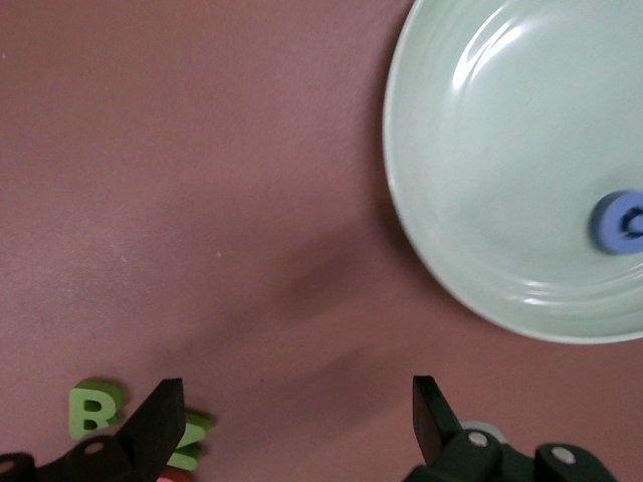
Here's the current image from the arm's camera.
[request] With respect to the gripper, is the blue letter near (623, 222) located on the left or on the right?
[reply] Looks like right.
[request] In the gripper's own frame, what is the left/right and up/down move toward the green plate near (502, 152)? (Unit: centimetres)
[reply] Go 9.7 cm to the right and 10.0 cm up.
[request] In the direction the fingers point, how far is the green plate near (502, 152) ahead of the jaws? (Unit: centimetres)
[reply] Looks like 3.2 cm.
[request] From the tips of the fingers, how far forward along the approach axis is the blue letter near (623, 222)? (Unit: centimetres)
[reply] Looks like 3.1 cm.
